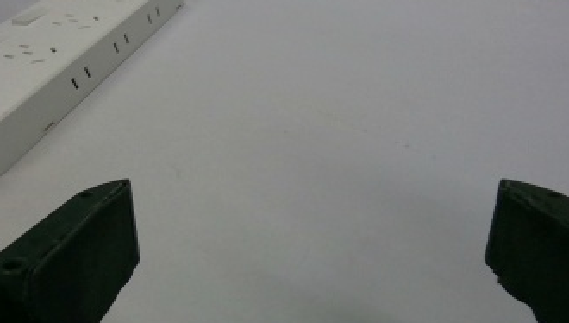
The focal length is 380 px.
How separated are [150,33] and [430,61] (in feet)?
0.677

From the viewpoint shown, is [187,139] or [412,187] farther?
[187,139]

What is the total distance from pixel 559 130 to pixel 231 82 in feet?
0.619

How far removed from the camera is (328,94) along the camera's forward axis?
0.757 ft

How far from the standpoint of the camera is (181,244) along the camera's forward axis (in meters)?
0.160

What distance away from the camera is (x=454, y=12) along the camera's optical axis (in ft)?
0.979

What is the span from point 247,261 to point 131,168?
8.4cm

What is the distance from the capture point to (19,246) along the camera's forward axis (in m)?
0.063

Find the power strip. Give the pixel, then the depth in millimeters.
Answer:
(42,64), 221 millimeters

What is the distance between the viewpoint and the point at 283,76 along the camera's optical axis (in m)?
0.245

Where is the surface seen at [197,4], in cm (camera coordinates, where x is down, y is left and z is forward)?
(-13.8, 7.7, 32.9)

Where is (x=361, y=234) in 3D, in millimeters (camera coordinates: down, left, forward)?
(31, -33, 161)

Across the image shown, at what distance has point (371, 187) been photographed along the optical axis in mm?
179

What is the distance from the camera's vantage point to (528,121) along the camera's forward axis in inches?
8.15

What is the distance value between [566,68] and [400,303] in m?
0.202

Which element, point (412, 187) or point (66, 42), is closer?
point (412, 187)

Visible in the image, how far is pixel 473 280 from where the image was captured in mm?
145

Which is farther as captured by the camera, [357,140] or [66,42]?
[66,42]
